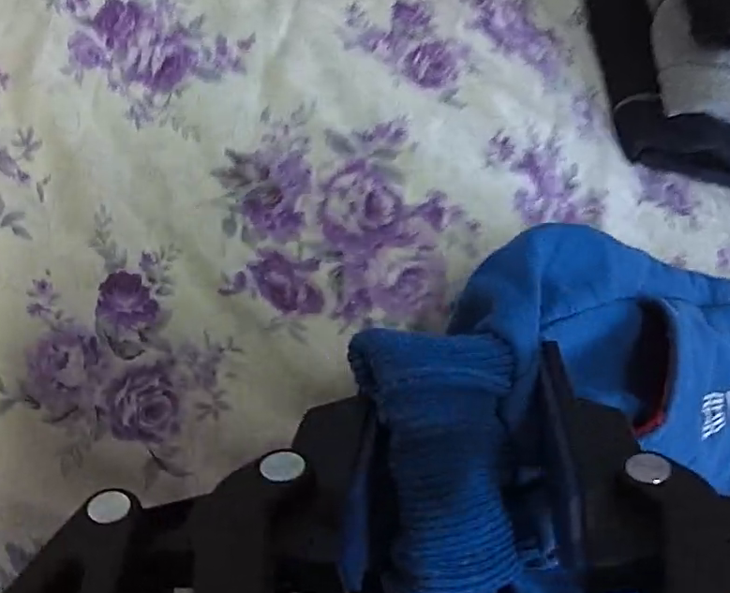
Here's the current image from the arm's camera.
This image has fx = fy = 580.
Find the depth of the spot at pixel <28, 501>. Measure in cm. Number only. 11.1
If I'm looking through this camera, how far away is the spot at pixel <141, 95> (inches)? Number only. 6.2
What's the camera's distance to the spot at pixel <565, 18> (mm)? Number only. 286
